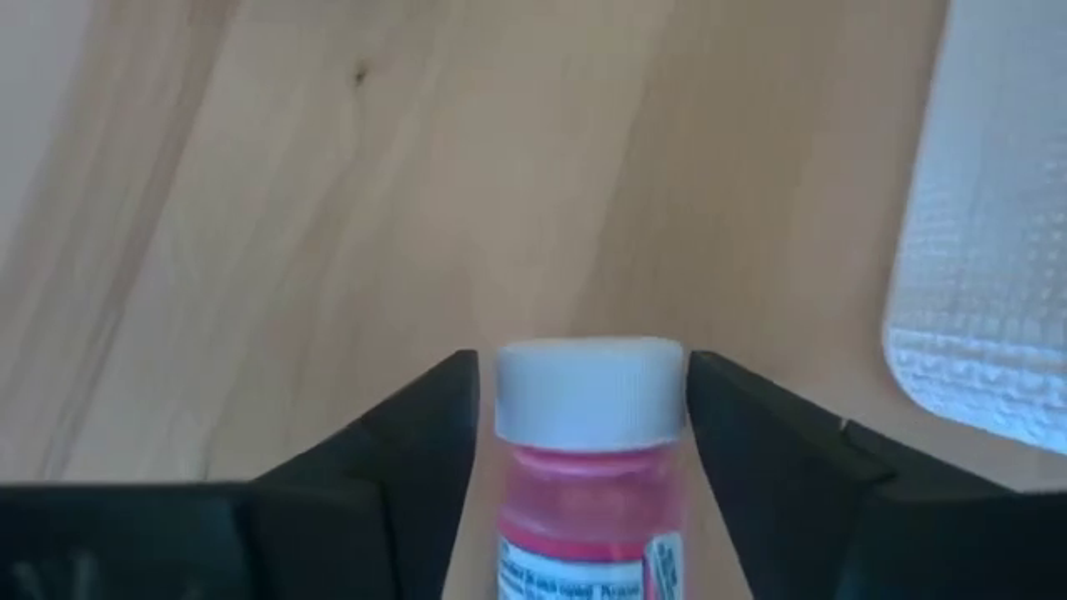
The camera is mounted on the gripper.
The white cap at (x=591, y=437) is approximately 0.020 m in width.
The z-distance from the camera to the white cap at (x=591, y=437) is 0.095 m.
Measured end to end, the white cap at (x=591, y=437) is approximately 0.035 m.
